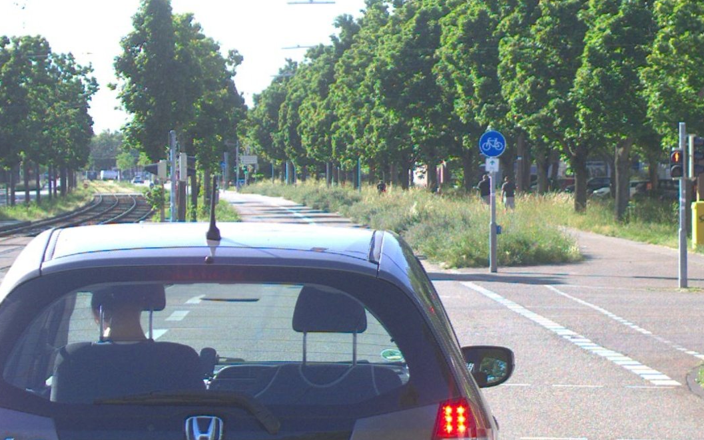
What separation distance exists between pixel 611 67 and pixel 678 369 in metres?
42.9

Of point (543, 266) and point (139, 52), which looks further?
point (139, 52)

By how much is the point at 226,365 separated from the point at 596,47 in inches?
2682

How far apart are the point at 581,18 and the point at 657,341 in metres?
47.4

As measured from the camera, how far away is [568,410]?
19.1m

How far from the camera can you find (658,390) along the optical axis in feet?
70.4

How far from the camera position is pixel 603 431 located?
17.3 meters

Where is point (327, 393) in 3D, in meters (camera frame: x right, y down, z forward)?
(-0.08, 0.54, 7.20)

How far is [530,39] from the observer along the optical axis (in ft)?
257

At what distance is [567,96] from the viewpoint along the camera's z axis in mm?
76918

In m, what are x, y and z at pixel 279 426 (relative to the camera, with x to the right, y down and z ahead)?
(-0.23, 0.65, 7.24)

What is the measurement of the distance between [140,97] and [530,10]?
79.6 ft

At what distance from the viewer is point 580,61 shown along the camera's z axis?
263ft

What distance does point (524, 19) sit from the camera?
78.3 metres

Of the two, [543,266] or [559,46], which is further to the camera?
[559,46]

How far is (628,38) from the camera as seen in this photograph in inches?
2583

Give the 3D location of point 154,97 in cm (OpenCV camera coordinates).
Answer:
(-495, -304, 5724)

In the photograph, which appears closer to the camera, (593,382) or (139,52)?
(593,382)

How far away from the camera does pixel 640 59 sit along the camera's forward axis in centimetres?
6569

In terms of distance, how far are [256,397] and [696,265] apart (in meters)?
44.2

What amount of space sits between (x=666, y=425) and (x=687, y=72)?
38241mm

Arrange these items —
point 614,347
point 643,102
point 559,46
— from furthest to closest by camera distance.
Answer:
point 559,46 → point 643,102 → point 614,347

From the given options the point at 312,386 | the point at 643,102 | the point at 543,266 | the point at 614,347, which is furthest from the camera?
the point at 643,102
